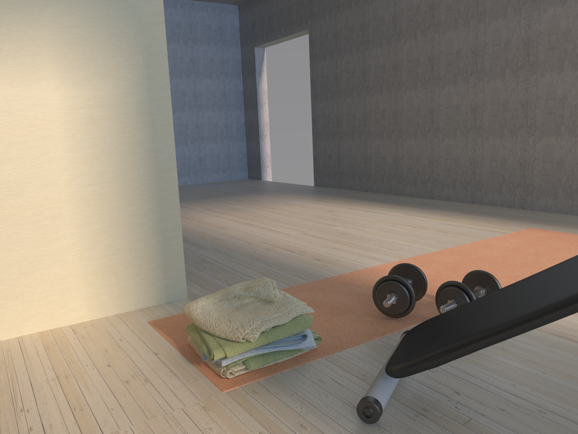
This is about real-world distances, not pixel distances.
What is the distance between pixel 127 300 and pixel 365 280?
1142 millimetres

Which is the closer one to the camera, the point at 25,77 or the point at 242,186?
the point at 25,77

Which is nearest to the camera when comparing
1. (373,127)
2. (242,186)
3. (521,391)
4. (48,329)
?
(521,391)

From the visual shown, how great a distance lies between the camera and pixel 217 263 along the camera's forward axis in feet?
9.83

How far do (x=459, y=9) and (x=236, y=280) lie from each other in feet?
11.5

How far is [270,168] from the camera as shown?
813 centimetres

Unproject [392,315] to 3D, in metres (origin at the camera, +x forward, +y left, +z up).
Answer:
(1.99, -0.41, -0.39)

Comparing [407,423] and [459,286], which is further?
[459,286]

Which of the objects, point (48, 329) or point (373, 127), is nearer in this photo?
point (48, 329)

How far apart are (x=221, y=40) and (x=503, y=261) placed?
6383 millimetres

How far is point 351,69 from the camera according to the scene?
5.94 metres

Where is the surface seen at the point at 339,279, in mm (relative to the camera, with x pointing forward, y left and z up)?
(2555, -258, -318)

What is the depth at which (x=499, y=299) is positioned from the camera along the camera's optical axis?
1373 mm

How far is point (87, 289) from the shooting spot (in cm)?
212

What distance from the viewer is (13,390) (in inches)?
61.6

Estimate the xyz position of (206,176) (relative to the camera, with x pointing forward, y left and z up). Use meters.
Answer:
(8.02, 1.33, 0.66)

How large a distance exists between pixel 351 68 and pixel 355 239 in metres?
3.14

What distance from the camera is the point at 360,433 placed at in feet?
4.15

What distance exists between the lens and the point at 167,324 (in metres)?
2.05

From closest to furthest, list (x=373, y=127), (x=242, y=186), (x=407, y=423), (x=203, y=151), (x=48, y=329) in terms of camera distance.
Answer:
(x=407, y=423)
(x=48, y=329)
(x=373, y=127)
(x=242, y=186)
(x=203, y=151)

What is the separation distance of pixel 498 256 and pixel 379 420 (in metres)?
1.83

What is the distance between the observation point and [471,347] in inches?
47.8

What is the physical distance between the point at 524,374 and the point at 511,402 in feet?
0.60
